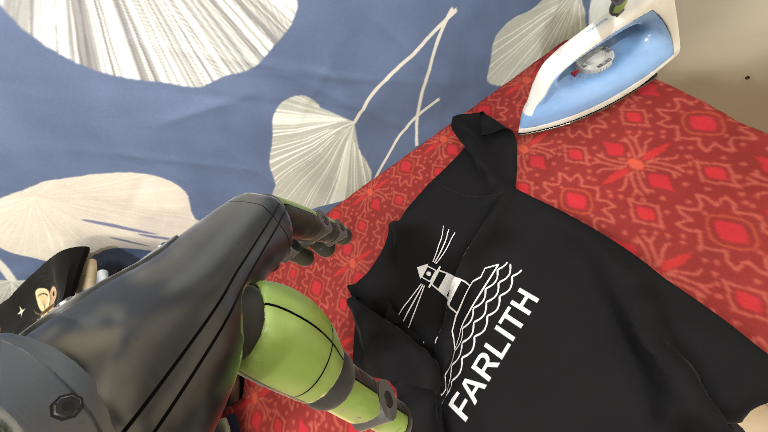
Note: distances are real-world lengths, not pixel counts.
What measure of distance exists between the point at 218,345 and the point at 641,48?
0.650 meters

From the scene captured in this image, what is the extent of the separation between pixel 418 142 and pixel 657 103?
43.7 centimetres

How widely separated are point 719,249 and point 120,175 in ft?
2.955

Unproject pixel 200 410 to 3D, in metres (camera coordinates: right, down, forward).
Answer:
(-0.040, 0.042, 0.066)

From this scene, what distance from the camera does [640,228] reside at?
0.411 meters

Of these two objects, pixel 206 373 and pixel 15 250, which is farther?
pixel 15 250

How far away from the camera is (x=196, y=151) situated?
55.8cm

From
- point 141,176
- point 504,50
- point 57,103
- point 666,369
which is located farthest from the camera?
point 504,50

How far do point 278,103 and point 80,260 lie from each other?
0.457 metres

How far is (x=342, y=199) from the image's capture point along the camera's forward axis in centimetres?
77.5

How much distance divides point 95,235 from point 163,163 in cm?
22.9

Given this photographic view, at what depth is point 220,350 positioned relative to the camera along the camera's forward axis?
0.072 meters

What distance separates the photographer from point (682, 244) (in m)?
0.383

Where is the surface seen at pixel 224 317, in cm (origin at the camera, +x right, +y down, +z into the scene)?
(-4.0, 2.6, 7.7)

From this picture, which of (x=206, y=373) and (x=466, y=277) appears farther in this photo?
(x=466, y=277)

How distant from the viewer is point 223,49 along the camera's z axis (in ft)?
1.515

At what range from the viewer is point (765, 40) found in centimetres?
52.2

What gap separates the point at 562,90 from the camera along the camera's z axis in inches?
19.30

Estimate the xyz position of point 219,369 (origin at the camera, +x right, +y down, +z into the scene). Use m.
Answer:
(-0.038, 0.036, 0.071)

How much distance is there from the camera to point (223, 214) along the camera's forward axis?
0.361 ft

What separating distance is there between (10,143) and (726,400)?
0.960 metres

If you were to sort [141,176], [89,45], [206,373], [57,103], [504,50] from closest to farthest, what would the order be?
[206,373] → [89,45] → [57,103] → [141,176] → [504,50]

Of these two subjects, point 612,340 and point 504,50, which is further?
point 504,50
